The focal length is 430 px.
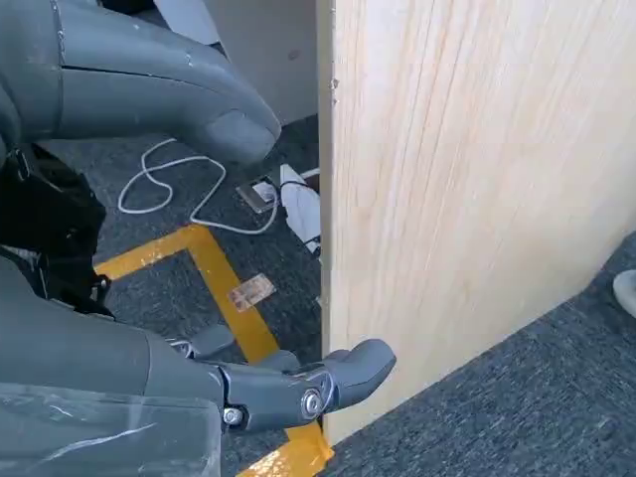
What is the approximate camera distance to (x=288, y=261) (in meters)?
0.894

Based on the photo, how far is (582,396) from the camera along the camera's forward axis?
0.717 metres

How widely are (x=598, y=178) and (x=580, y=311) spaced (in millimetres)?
416

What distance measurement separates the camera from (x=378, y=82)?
23.8 cm

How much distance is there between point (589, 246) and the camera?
666mm

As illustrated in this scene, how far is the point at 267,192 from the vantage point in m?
1.036

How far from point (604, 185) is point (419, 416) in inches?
16.31

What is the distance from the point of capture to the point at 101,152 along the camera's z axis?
114.4cm

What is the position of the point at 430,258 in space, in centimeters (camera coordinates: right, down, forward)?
(10.3, 1.9, 40.8)

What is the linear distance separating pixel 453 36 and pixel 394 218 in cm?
13.1

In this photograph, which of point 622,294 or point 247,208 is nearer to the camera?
point 622,294

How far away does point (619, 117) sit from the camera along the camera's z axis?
0.428 metres

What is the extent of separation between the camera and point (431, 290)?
459mm

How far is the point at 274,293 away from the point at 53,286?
1.516 ft

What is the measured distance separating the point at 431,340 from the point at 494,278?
11.0 cm

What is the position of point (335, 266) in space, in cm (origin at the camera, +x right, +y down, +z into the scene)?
(1.2, 2.2, 33.0)

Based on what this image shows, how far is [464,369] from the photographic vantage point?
740 millimetres

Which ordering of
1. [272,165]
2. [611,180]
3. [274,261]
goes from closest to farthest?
[611,180] < [274,261] < [272,165]

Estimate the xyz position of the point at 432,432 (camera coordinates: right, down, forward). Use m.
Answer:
(0.173, 0.297, 0.669)

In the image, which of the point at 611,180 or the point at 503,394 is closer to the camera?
the point at 611,180

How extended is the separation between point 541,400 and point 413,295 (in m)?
0.421

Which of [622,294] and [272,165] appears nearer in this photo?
[622,294]

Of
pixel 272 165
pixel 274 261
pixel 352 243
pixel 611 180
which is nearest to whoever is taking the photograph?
pixel 352 243
